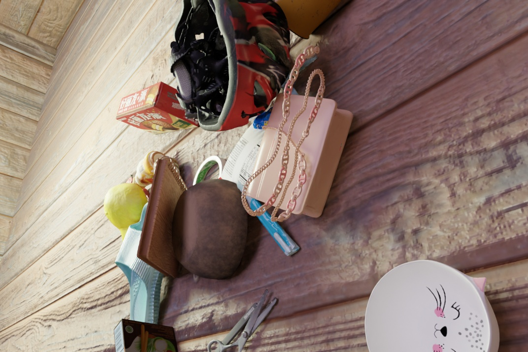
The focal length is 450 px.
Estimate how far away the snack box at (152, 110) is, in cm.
104.5
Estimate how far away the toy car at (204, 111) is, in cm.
89.6
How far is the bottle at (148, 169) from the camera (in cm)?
104.2
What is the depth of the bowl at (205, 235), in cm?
72.3
